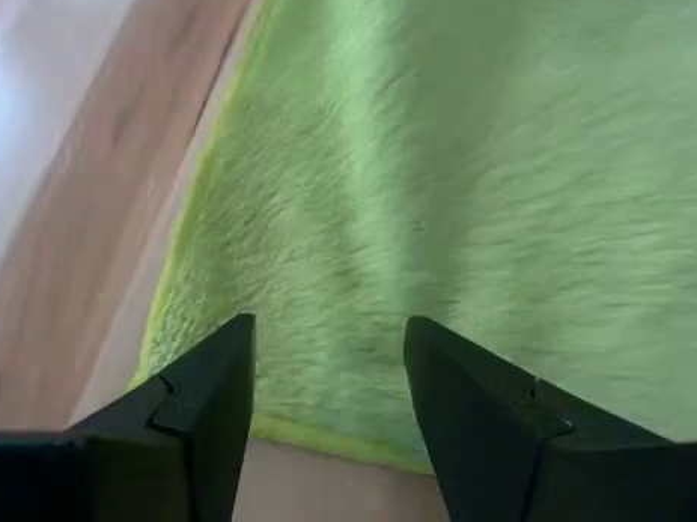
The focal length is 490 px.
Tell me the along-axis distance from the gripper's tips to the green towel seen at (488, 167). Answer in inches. 1.4 in
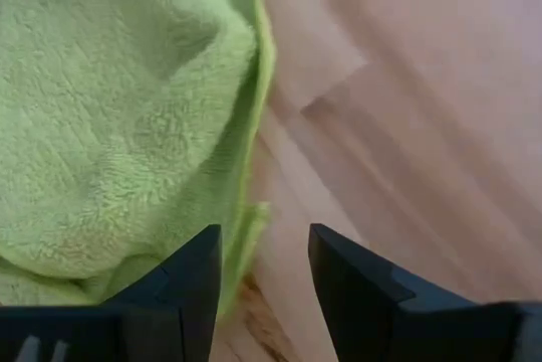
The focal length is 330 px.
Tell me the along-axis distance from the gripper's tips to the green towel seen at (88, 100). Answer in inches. 2.8 in
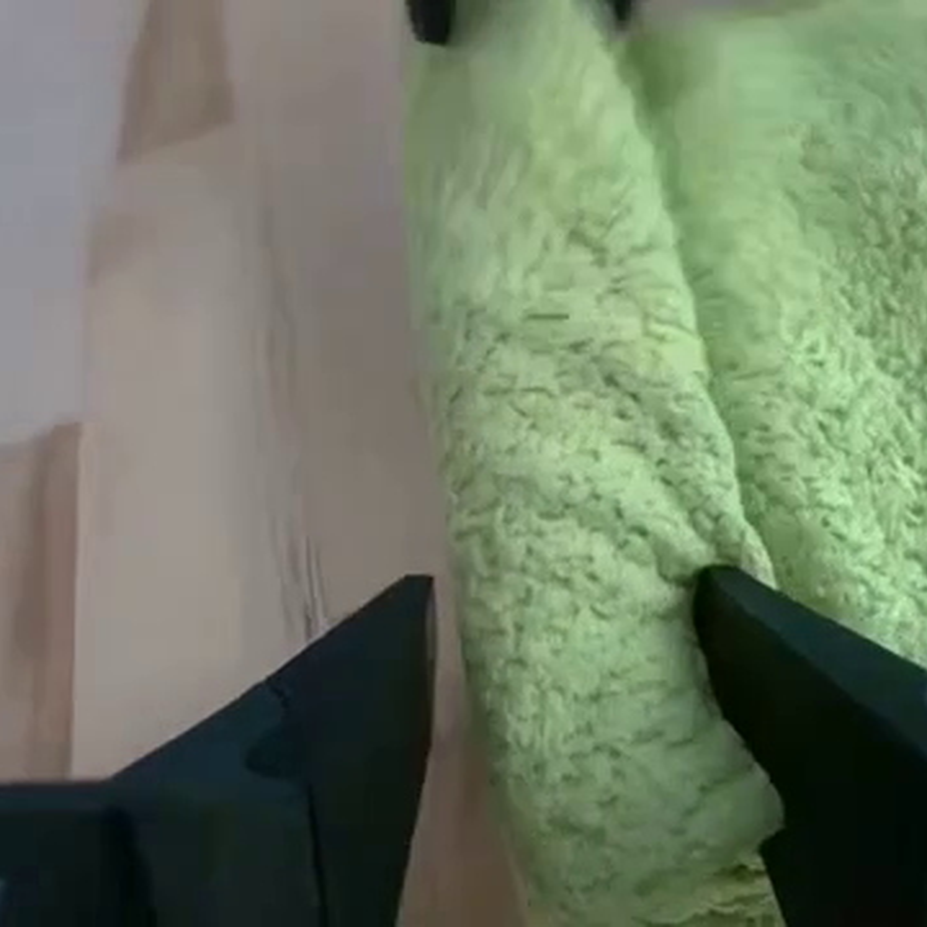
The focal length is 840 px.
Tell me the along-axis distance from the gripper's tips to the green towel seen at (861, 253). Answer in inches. 2.1 in
